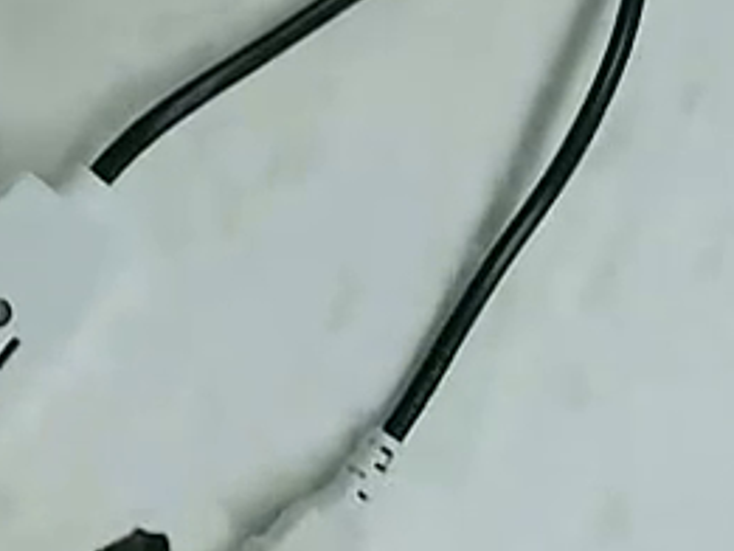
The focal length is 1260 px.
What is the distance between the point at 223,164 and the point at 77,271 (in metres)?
0.042

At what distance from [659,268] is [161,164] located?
0.111 metres

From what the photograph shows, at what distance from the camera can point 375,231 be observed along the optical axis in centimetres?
26.7

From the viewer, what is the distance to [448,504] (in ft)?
0.898

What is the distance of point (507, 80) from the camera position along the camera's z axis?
27.4cm

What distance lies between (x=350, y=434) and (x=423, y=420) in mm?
16

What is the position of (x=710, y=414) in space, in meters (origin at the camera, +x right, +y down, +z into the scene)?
(0.076, 0.031, 0.290)

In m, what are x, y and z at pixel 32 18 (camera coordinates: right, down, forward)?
(-0.064, -0.049, 0.247)

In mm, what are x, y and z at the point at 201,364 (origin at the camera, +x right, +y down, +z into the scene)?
(-34, 18, 258)

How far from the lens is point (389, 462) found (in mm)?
263

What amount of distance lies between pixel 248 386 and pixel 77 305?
4.5cm

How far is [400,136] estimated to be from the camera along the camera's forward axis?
0.268 meters

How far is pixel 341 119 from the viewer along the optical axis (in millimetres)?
264

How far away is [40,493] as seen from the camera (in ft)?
0.819

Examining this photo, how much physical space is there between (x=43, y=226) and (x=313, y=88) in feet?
0.212

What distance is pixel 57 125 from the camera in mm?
249

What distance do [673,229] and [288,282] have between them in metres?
0.086

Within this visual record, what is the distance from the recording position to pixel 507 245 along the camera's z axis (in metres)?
0.268
